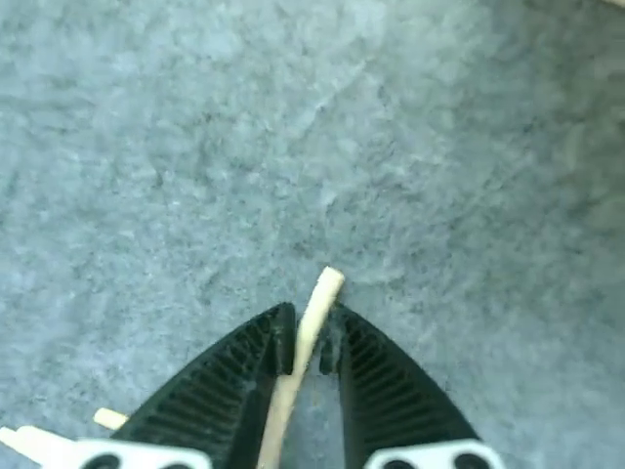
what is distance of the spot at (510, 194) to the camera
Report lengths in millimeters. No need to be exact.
Depth: 108mm.
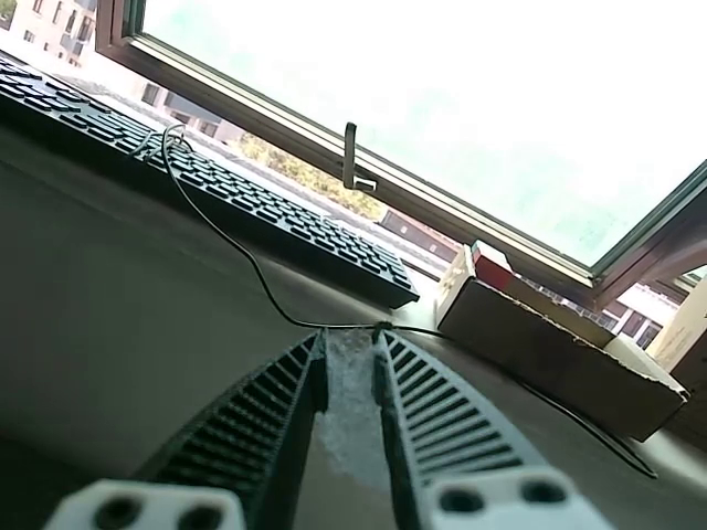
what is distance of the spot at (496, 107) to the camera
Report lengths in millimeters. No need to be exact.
Depth: 673mm.
